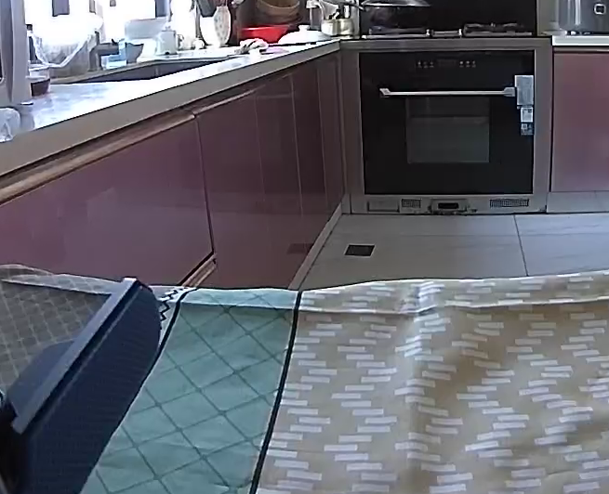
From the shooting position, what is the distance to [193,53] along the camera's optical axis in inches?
78.23

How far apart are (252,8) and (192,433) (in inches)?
102.38

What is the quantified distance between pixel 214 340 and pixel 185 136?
79.8 centimetres

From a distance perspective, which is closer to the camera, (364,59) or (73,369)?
(73,369)

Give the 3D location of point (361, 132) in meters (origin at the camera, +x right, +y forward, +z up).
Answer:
(0.244, 2.436, 0.496)

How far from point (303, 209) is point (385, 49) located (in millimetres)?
815

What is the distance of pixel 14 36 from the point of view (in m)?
0.754

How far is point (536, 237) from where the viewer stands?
218.0 cm

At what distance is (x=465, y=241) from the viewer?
222.8cm

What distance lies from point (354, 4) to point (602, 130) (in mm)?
1297

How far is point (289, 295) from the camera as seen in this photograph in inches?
15.58

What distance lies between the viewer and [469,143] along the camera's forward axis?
2352 millimetres

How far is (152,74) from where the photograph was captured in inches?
63.43

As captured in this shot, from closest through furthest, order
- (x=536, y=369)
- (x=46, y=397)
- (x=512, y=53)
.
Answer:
(x=46, y=397) → (x=536, y=369) → (x=512, y=53)

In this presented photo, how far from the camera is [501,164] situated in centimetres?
235.0

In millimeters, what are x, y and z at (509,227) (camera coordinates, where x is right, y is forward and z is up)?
(854, 2307, 67)

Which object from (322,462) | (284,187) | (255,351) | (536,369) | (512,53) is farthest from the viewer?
(512,53)

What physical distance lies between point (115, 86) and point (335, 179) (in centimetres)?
147.2

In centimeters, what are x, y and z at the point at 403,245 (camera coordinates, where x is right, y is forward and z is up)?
(39.3, 226.4, 0.3)

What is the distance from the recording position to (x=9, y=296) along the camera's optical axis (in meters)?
0.411

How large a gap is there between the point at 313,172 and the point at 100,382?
202.7 centimetres

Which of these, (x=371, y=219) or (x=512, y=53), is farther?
(x=371, y=219)

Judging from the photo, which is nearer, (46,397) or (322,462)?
(46,397)
